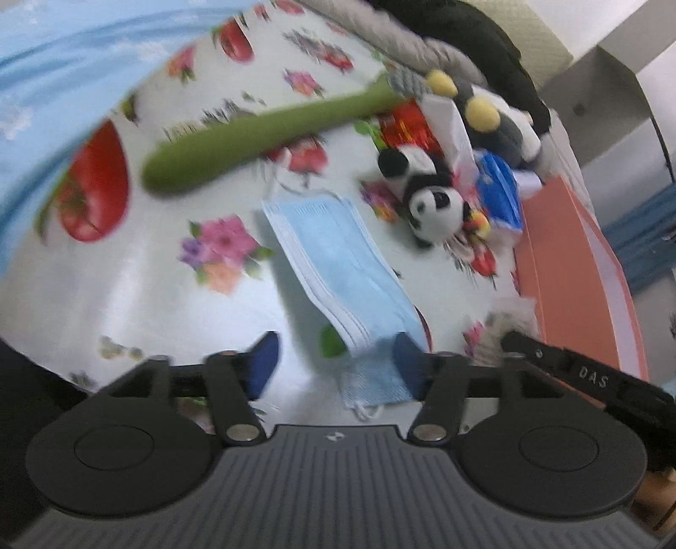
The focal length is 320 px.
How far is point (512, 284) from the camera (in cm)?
38.2
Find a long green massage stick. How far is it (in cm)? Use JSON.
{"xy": [181, 164], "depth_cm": 18.3}
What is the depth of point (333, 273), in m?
0.212
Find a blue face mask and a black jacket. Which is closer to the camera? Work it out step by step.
Blue face mask: pixel (336, 262), depth ≈ 22.0 cm
Black jacket: pixel (456, 23), depth ≈ 53.7 cm
Compare the depths: 22.0 < 53.7
Closer: blue face mask
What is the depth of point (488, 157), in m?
0.408
